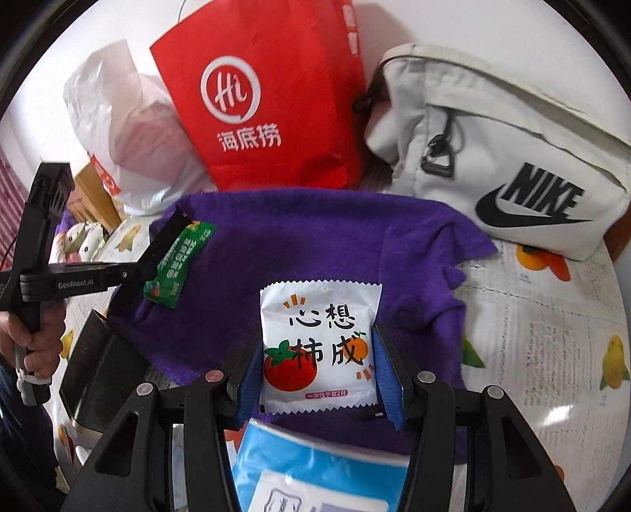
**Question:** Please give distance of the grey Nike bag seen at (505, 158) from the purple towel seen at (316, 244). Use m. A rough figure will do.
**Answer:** ~0.20 meters.

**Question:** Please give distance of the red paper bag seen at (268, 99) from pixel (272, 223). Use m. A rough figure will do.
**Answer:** ~0.14 meters.

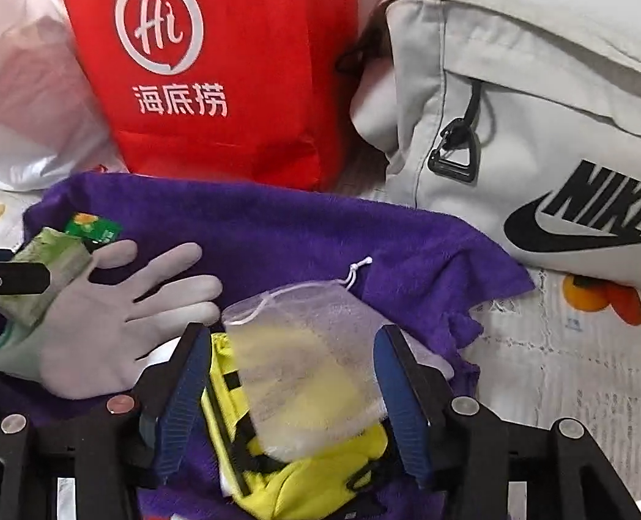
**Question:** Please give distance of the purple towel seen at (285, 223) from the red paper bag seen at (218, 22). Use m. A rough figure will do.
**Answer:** ~0.15 meters.

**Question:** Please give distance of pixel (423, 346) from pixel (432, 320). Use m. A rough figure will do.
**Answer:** ~0.03 meters.

